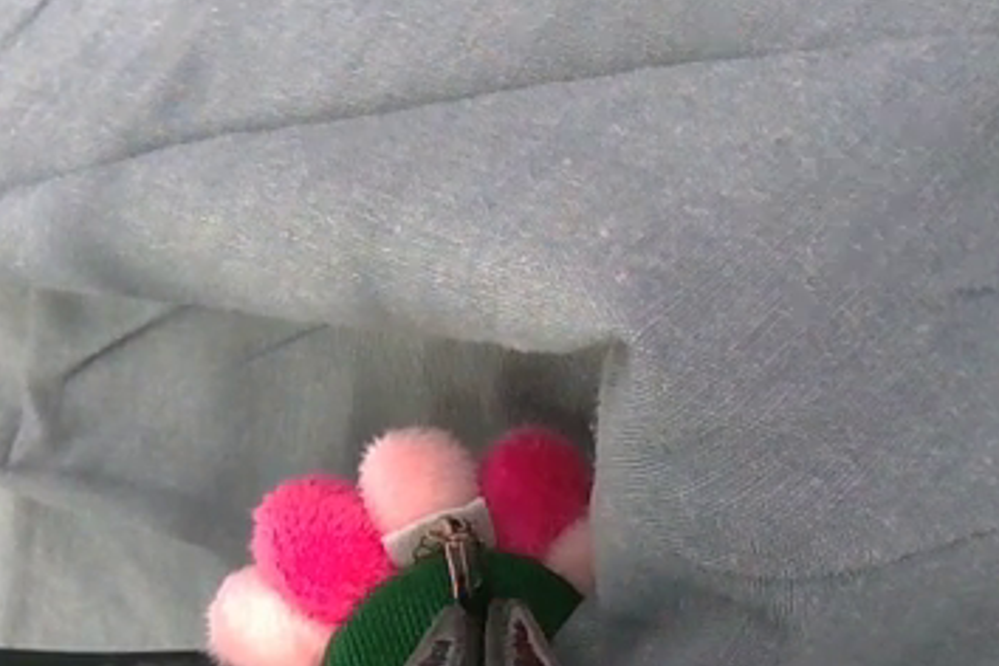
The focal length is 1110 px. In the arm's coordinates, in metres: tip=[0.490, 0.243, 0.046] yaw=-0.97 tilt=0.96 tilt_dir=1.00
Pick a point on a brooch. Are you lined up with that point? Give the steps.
Brooch: at (328, 543)
Where the gripper would land if lowered vertically: (556, 602)
Error right in the picture ~ -0.015 m
Error up in the picture ~ 0.010 m
Picture right, in the arm's axes = (cos(yaw), sin(yaw)) = (cos(-0.97), sin(-0.97)) = (0.565, -0.825)
Picture up, in the arm's axes = (-sin(yaw), cos(yaw)) = (0.825, 0.565)
Move = error right * picture right + error up * picture up = -0.015 * (0.565, -0.825) + 0.010 * (0.825, 0.565) = (0.000, 0.018) m
Target = tip + move = (0.490, 0.243) + (0.000, 0.018) = (0.490, 0.261) m
Length of the move = sqrt(0.000**2 + 0.018**2) = 0.018 m
Lined up (within 0.02 m)? 0.018 < 0.02, so yes
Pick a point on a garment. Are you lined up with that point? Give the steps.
Garment: at (879, 351)
Where the gripper would land if lowered vertically: (556, 602)
Error right in the picture ~ 0.052 m
Error up in the picture ~ 0.033 m
Picture right, in the arm's axes = (cos(yaw), sin(yaw)) = (cos(-0.97), sin(-0.97)) = (0.565, -0.825)
Picture up, in the arm's axes = (-sin(yaw), cos(yaw)) = (0.825, 0.565)
Move = error right * picture right + error up * picture up = 0.052 * (0.565, -0.825) + 0.033 * (0.825, 0.565) = (0.057, -0.024) m
Target = tip + move = (0.490, 0.243) + (0.057, -0.024) = (0.547, 0.219) m
Length of the move = sqrt(0.057**2 + (-0.024)**2) = 0.062 m
Lined up (within 0.02 m)? 0.062 >= 0.02, so no
